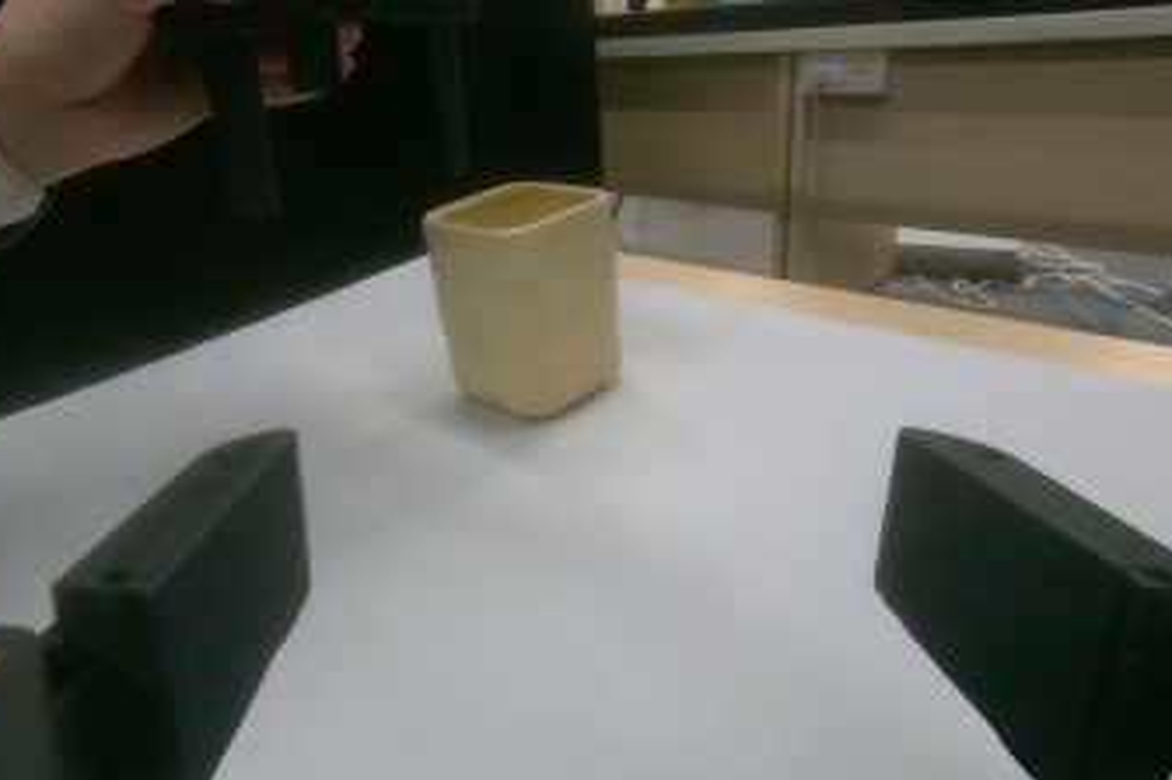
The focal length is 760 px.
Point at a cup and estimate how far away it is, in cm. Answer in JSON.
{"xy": [523, 299], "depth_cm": 38.1}
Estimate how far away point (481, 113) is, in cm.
133.5
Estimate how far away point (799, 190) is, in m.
1.736
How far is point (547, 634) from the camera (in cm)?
28.5
